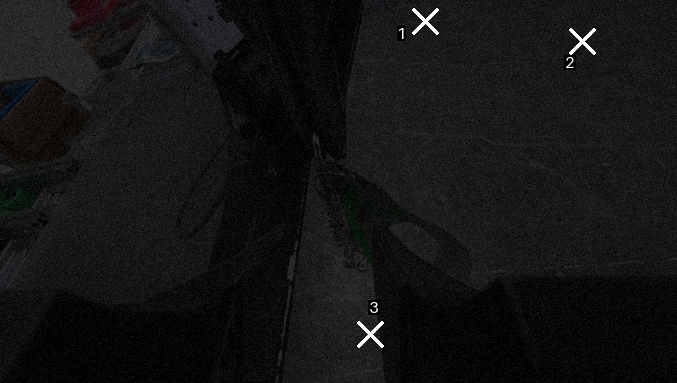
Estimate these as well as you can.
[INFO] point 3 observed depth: 32.0cm
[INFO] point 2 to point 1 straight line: 23.1cm
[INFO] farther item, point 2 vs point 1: point 1
